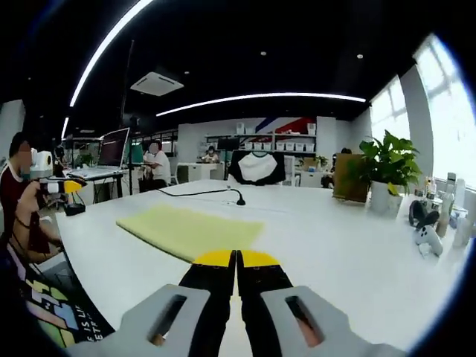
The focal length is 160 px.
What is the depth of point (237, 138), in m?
4.093
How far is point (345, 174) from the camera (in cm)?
72.1
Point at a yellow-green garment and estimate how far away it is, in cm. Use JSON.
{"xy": [186, 233], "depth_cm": 36.0}
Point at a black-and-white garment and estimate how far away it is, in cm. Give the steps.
Pixel: (251, 167)
Edges: (230, 167), (284, 169)
Apparent span = √((284 - 230)² + (169 - 167)²) = 54 px
True span ≈ 45.2 cm
Distance = focal length × true span / apparent span = 160 × 45.2 / 54 = 133.9 cm
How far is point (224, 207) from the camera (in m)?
0.604
